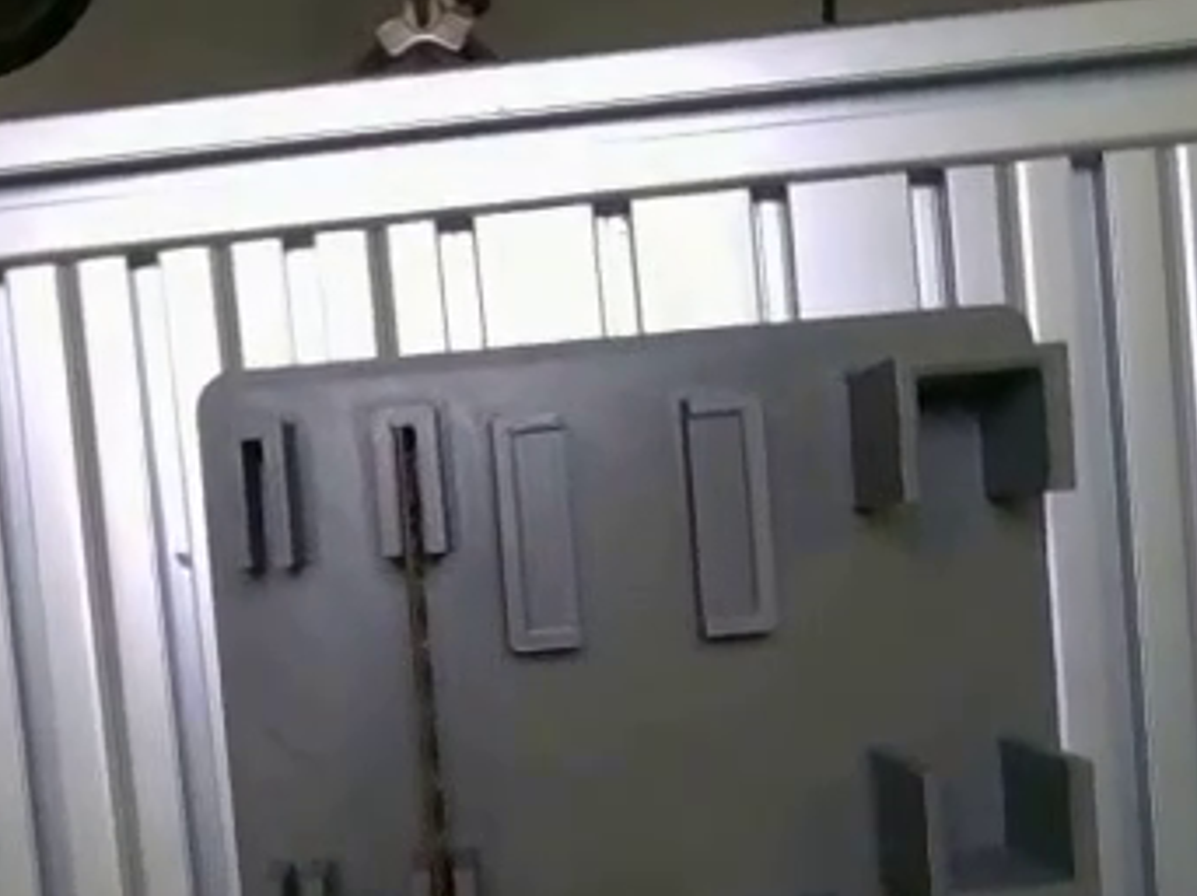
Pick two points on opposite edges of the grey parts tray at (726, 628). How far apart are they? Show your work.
True size ≈ 20.6 cm
Edges: (232, 789), (1056, 733)
Apparent size = √((1056 - 232)² + (789 - 733)²) = 826 px
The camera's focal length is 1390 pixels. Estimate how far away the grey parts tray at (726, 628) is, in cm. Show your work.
Depth = focal length · true size / apparent size = 1390 · 20.6 / 826 = 34.7 cm
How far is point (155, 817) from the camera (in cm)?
35.7
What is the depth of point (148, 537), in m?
0.35
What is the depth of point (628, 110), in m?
0.34
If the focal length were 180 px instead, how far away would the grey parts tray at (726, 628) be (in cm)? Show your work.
Depth = focal length · true size / apparent size = 180 · 20.6 / 826 = 4.5 cm
